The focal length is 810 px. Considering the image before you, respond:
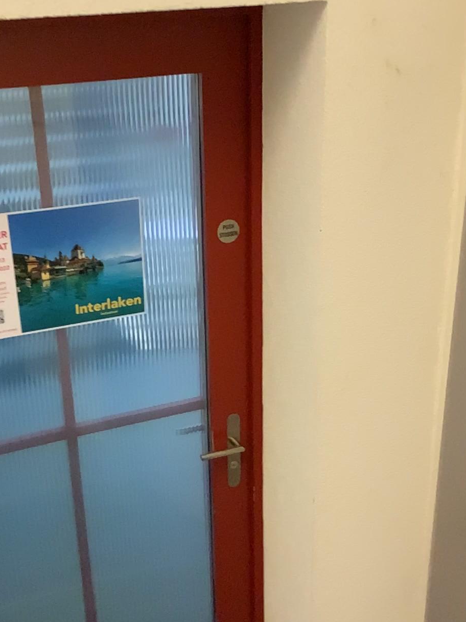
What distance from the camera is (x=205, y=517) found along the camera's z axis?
2.35m

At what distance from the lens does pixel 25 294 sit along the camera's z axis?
1885 mm

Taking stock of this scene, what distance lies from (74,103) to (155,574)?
1.35m

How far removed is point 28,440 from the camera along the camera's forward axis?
204 cm

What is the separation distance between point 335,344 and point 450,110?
56 cm

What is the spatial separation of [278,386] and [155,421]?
15.6 inches

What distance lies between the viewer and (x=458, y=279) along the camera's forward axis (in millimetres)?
1820

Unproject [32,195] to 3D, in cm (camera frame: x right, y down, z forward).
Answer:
(-45, -26, 180)

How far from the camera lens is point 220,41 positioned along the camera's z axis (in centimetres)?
183

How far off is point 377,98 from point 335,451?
2.73ft

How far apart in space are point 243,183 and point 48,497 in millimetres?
969

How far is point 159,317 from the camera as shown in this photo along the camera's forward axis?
2.07m

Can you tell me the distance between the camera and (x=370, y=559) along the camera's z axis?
216 cm

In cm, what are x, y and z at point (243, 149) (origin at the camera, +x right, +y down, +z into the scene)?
(2, -39, 196)

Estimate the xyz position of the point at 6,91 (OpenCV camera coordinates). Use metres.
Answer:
(-0.47, -0.46, 1.68)

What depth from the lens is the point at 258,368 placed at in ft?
7.07

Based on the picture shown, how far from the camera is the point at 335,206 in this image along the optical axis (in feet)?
5.75
